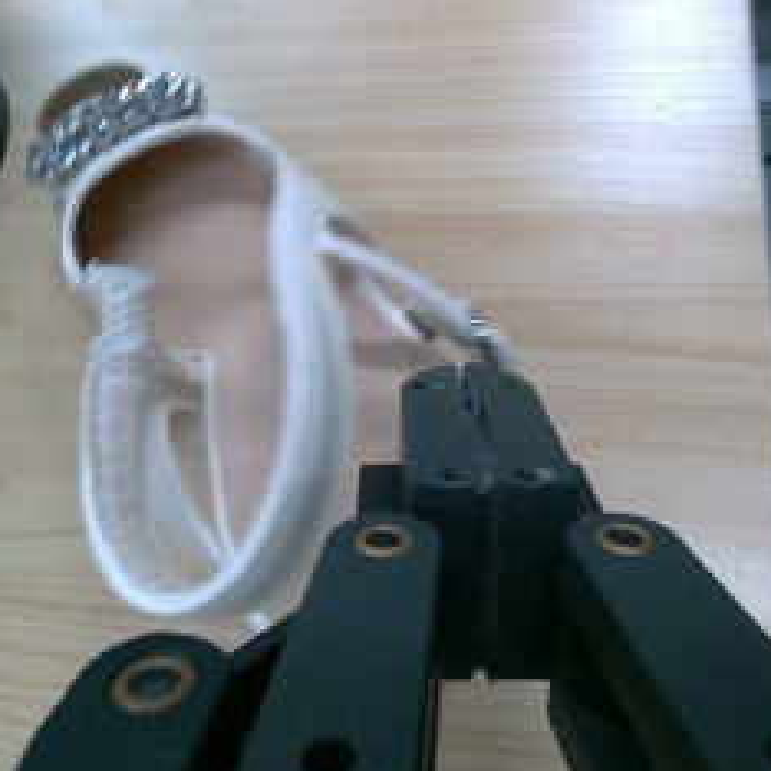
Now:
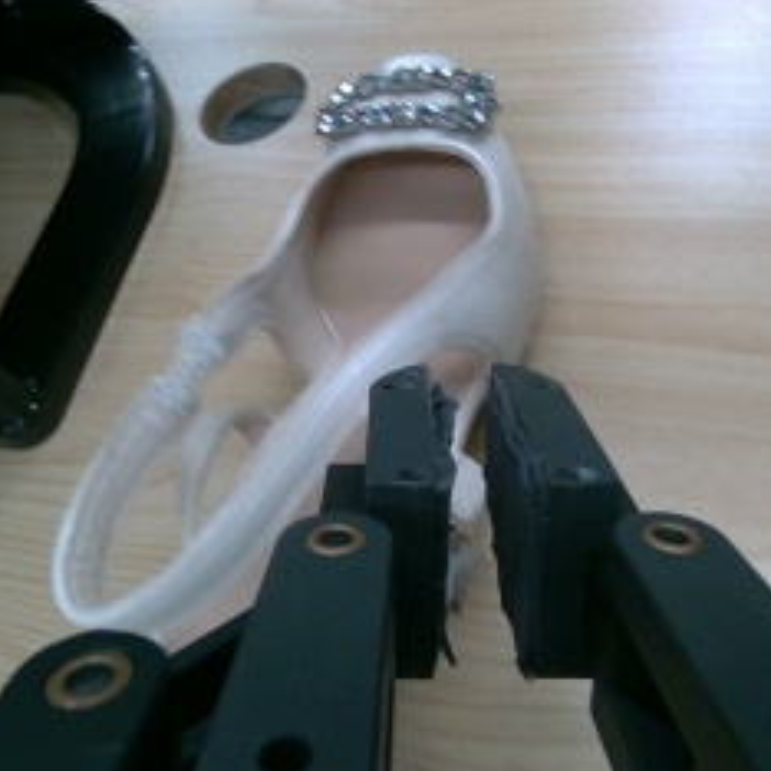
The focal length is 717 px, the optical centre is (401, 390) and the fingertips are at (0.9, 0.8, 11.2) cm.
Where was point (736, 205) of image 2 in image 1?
[563, 197]
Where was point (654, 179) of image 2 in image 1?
[484, 173]
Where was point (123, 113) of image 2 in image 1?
out of view
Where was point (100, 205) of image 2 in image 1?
out of view
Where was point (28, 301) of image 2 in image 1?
out of view
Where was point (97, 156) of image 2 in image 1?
out of view
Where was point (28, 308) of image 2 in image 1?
out of view
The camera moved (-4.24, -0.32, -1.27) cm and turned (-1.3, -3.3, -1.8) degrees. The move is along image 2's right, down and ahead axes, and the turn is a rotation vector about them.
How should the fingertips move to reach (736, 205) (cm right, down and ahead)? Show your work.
Same point in image 1: (563, 197)
Lens distortion: small
With the camera's turn undone = (563, 197) rotated by (1.3, 3.3, 1.8) degrees = (615, 182)
Parallax in x = 615 - 736 = -121 px
Pixels from centre = 615 - 401 = 214 px
Depth = (focal length × move right - pixels from centre × move ahead) / parallax = (717 × (-4.24) - 214 × (-1.27)) / (-121) = (-3040.08 - (-271.78)) / (-121) = -2768.3 / (-121) = 22.9 cm
Right of the camera = (x - centre x) × depth / focal length = (736 - 401) × 22.9 / 717 = 10.7 cm
Down from the camera = (y - centre y) × depth / focal length = (205 - 390) × 22.9 / 717 = -5.9 cm
Offset = (right, down, depth) - fingertips = (10.7, -5.9, 22.9) - (0.9, 0.8, 11.2) = (9.8, -6.7, 11.7) cm
If I closed now, would that point be between the fingertips? no
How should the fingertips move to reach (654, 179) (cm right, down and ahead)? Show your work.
Same point in image 1: (484, 173)
Lens distortion: small
With the camera's turn undone = (484, 173) rotated by (1.3, 3.3, 1.8) degrees = (534, 157)
Parallax in x = 534 - 654 = -120 px
Pixels from centre = 534 - 401 = 133 px
Depth = (focal length × move right - pixels from centre × move ahead) / parallax = (717 × (-4.24) - 133 × (-1.27)) / (-120) = (-3040.08 - (-168.91)) / (-120) = -2871.17 / (-120) = 23.9 cm
Right of the camera = (x - centre x) × depth / focal length = (654 - 401) × 23.9 / 717 = 8.4 cm
Down from the camera = (y - centre y) × depth / focal length = (179 - 390) × 23.9 / 717 = -7.0 cm
Offset = (right, down, depth) - fingertips = (8.4, -7.0, 23.9) - (0.9, 0.8, 11.2) = (7.5, -7.8, 12.7) cm
If I closed now, would that point be between the fingertips? no
